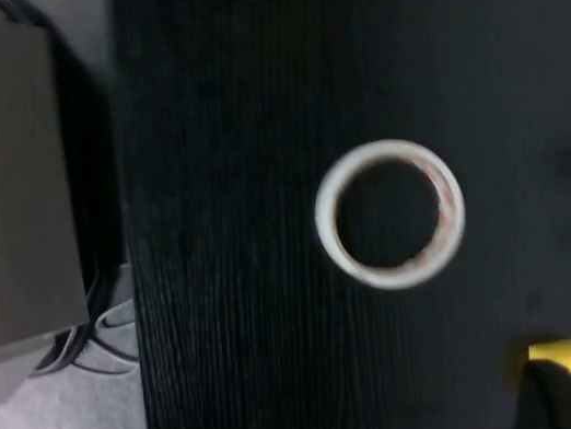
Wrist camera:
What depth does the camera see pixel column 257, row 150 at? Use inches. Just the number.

17.2

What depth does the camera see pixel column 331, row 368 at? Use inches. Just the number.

17.6

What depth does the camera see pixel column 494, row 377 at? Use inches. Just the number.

18.3

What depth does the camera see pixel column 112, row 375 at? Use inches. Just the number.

57.1

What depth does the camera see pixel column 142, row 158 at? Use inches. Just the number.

16.8

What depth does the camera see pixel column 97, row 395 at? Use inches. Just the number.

57.1

